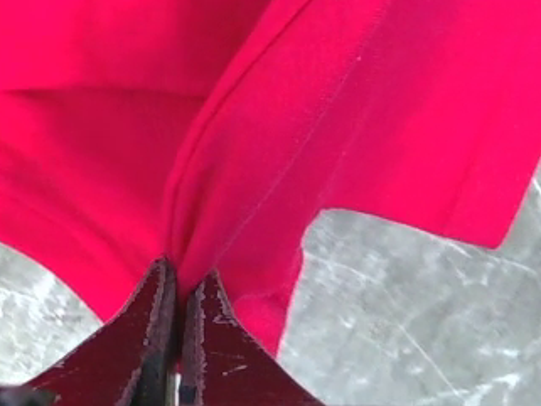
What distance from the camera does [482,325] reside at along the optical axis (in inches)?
9.73

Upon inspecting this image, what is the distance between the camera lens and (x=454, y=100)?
207 mm

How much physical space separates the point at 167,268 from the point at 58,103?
8.5 centimetres

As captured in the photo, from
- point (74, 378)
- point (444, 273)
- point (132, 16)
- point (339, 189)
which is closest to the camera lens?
point (74, 378)

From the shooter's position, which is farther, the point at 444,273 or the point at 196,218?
the point at 444,273

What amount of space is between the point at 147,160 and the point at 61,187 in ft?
0.094

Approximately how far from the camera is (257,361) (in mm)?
90

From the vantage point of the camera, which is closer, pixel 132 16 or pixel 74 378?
pixel 74 378

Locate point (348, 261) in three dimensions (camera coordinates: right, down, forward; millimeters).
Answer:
(26, 20, 232)

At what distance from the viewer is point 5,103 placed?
7.57 inches

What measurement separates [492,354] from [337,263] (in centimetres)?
7.2

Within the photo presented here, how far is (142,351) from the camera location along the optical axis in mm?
92

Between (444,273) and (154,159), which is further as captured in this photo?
(444,273)

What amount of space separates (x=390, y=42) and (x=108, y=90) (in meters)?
0.083

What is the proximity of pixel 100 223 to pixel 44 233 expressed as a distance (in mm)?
19

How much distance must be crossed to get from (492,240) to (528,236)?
0.050 ft

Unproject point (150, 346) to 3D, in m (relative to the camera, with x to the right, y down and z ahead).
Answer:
(-0.017, 0.021, 0.094)

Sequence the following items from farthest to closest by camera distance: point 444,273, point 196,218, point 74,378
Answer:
point 444,273 > point 196,218 > point 74,378

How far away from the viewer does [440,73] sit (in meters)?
0.202

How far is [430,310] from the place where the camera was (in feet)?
0.796

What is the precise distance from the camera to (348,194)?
0.216m

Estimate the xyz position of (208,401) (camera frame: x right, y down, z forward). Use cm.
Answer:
(-0.7, 2.3, 7.5)

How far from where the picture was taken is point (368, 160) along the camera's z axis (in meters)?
0.210
